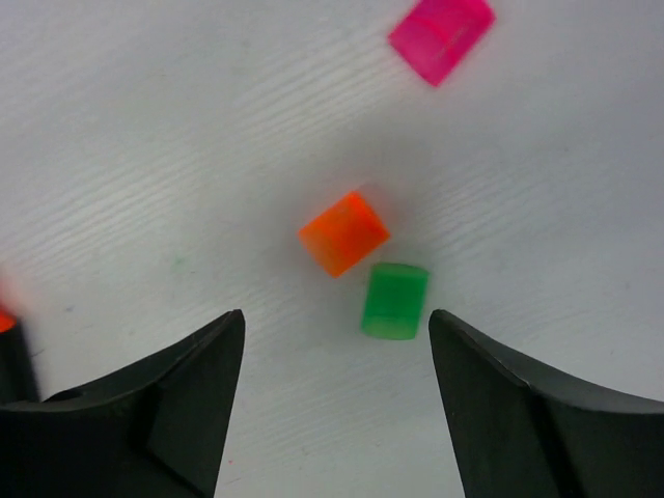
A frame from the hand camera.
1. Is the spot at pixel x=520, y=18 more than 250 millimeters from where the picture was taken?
No
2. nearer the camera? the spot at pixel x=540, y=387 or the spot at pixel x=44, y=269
spot at pixel x=540, y=387
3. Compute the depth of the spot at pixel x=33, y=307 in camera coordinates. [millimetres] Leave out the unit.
197
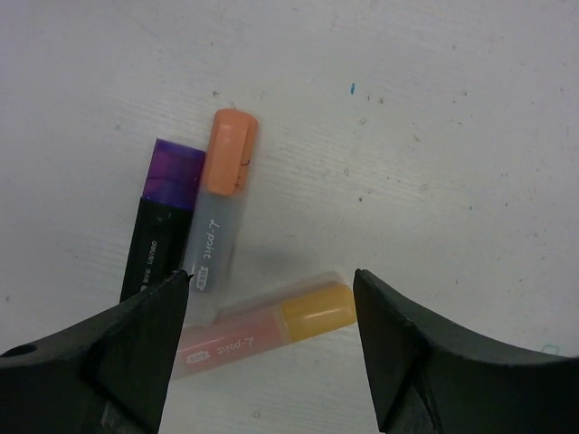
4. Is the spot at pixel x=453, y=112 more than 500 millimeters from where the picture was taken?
No
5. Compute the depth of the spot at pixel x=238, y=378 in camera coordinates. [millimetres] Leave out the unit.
209
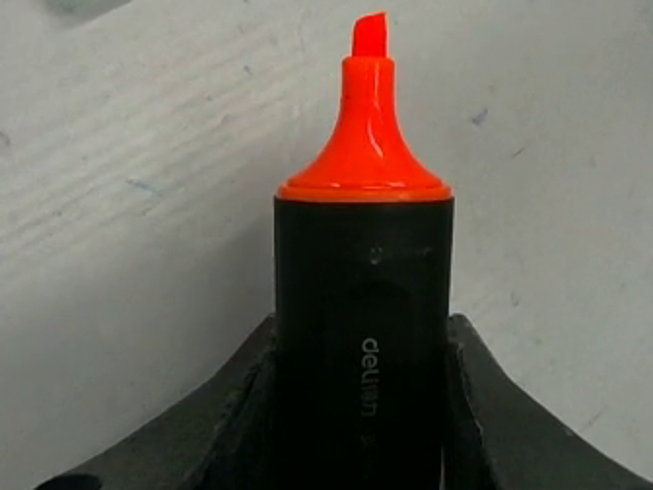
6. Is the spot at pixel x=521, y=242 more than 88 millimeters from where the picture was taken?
Yes
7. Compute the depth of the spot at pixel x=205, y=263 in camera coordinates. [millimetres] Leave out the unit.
153
